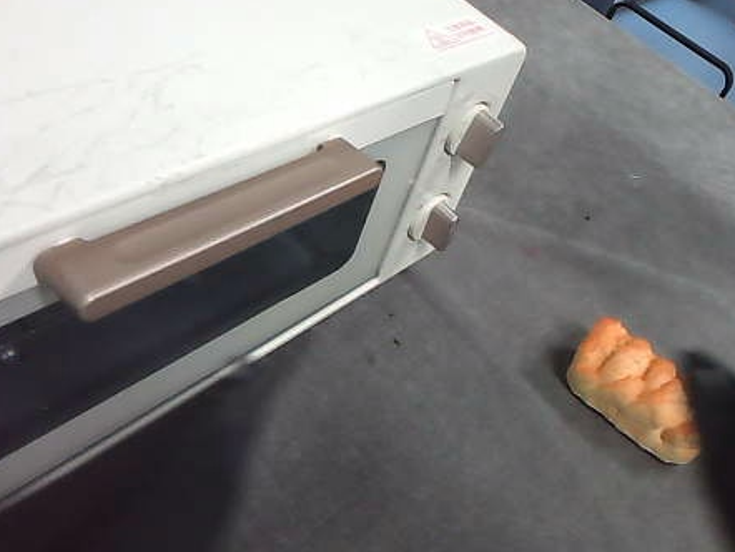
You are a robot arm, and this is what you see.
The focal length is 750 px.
What distance is the handle at (203,231) from the camera at, in centimetres?
26.8cm
how far left right up down to get on the bread at (637,388)
(in centimetres)
10.8cm right / 22.3cm down
How far sideways must you move the gripper to be aligned with the handle at (203,231), in centimetres?
9.7cm left
Tool tip moves 60cm along its heading. Still short of the bread at (637,388) afterwards?
Nope
